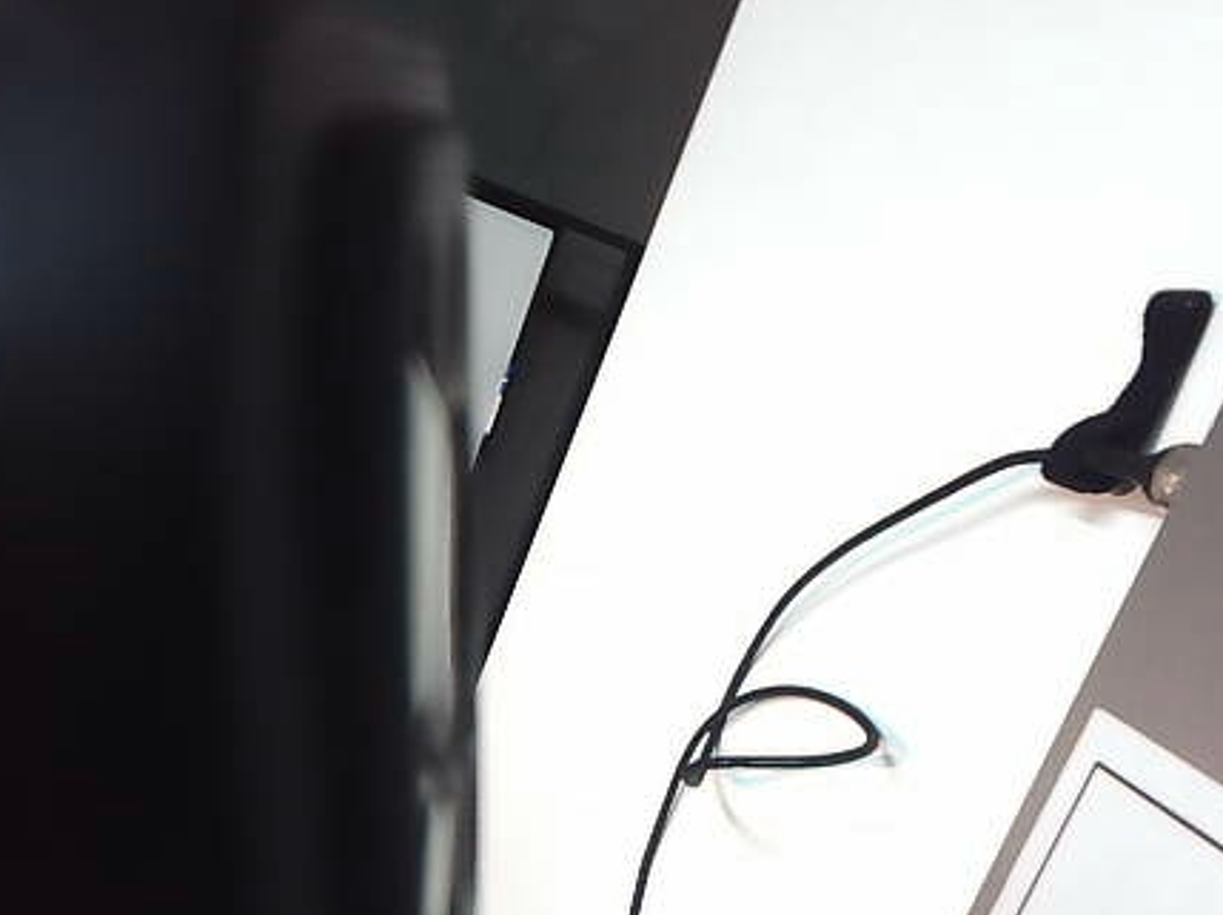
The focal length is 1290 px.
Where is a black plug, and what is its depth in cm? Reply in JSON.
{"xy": [1121, 411], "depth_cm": 28.9}
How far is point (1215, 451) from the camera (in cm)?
23.9
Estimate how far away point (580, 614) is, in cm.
65.0
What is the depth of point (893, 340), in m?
0.418
